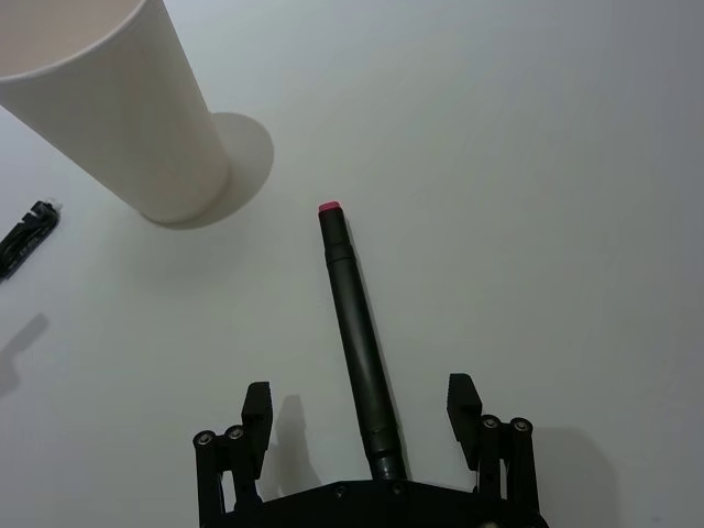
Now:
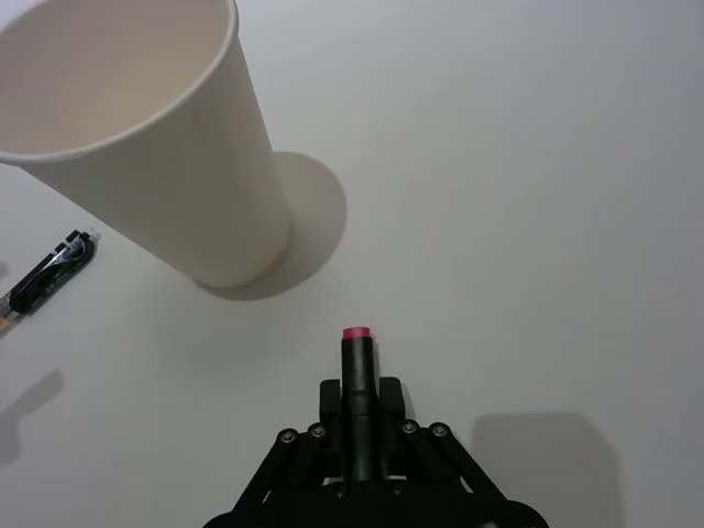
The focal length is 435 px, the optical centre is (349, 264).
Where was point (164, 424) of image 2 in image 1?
[143, 333]
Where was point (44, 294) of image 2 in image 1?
[18, 257]
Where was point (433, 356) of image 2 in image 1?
[357, 242]
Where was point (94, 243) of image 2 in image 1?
[56, 211]
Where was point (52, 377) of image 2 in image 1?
[37, 321]
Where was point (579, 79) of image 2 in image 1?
[445, 27]
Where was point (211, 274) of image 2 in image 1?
[166, 205]
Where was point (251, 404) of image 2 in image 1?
[215, 304]
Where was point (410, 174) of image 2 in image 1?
[322, 115]
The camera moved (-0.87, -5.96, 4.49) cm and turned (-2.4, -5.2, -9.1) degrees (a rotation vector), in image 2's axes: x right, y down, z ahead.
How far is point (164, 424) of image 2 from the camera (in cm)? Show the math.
Match in image 1: (143, 333)
Lens distortion: small
Without the rotation = (143, 333) rotated by (2.4, 5.2, 9.1) degrees = (184, 283)
Shift in y = 283 − 424 = -141 px
Pixels from centre = 283 − 264 = 19 px
Depth = (focal length × move down − pixels from centre × move ahead) / shift = (435 × (-5.96) − 19 × 4.49) / (-141) = (-2592.6 − 85.31) / (-141) = -2677.91 / (-141) = 19.0 cm
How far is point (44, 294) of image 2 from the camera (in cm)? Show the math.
Match in image 1: (18, 257)
Lens distortion: small
Without the rotation = (18, 257) rotated by (2.4, 5.2, 9.1) degrees = (81, 193)
Shift in y = 193 − 294 = -101 px
Pixels from centre = 193 − 264 = -71 px
Depth = (focal length × move down − pixels from centre × move ahead) / shift = (435 × (-5.96) − (-71) × 4.49) / (-101) = (-2592.6 − (-318.79)) / (-101) = -2273.81 / (-101) = 22.5 cm
